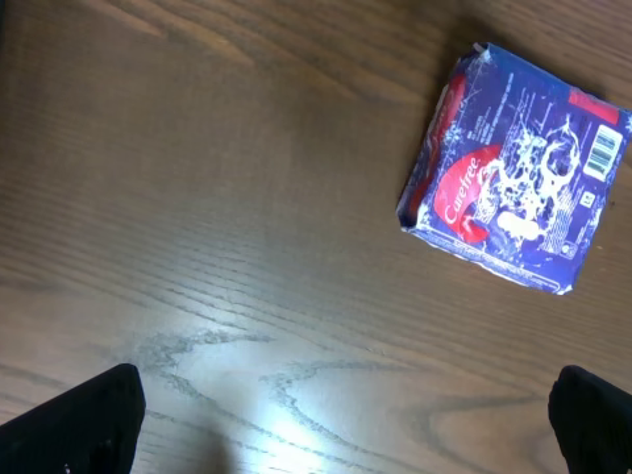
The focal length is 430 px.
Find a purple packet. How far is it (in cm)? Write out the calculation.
Location: (504, 196)
Opposite edges: (478, 264), (554, 76)
Apparent span = sqrt((554 - 478)**2 + (264 - 76)**2) = 203 px
Physical span ~ 12.6 cm
Depth = focal length * physical span / apparent span = 430 * 12.6 / 203 = 26.7 cm
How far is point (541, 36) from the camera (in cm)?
31.4
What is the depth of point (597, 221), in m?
0.27
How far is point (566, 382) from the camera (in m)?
0.09
